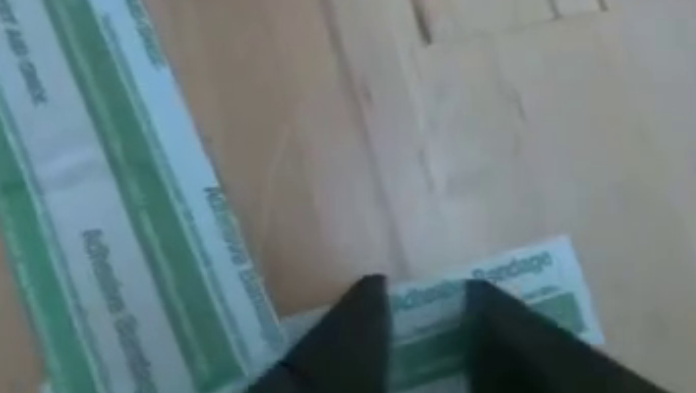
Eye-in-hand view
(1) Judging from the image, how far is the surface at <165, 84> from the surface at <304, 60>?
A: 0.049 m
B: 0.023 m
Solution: B
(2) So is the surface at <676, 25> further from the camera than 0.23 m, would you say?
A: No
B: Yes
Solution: A
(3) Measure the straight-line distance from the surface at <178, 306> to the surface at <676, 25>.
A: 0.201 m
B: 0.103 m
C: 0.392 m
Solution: B
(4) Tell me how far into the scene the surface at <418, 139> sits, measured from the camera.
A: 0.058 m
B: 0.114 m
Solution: B
